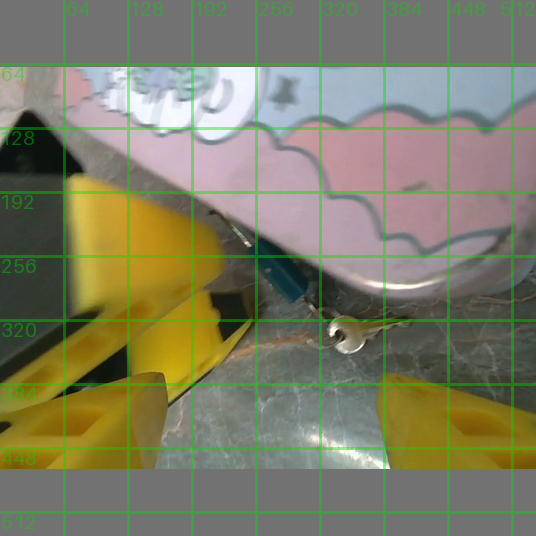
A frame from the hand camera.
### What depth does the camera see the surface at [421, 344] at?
4.1 inches

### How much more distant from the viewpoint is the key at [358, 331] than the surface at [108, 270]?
1.8 inches

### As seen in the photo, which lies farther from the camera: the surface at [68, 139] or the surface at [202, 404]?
The surface at [68, 139]

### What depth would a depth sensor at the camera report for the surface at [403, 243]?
1.6 inches

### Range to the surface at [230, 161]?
2.4 inches

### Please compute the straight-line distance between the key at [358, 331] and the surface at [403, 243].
3.1 inches

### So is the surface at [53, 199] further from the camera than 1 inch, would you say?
Yep

